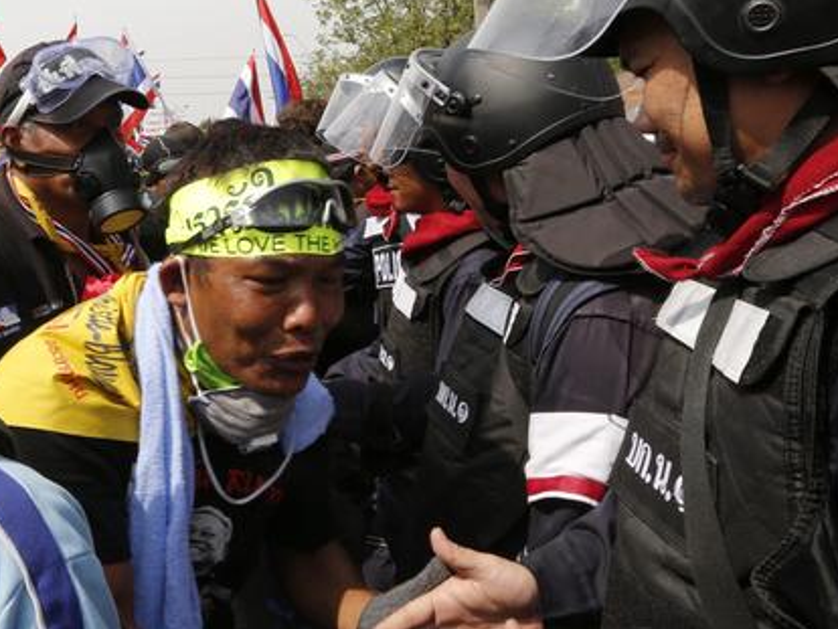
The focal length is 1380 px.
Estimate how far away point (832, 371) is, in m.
0.891
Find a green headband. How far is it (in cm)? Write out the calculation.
Location: (237, 197)
Edge pixels: (171, 215), (339, 231)
Apparent span = √((339 − 171)² + (231 − 215)²) = 169 px
Actual span ≈ 17.2 cm
Distance = focal length × actual span ÷ apparent span = 1380 × 17.2 ÷ 169 = 140.4 cm
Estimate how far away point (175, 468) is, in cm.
127.0
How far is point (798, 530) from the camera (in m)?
0.900
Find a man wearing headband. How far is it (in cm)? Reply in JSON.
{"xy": [205, 445], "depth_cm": 136.9}
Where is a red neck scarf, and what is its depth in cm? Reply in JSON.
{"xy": [798, 201], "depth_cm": 94.8}
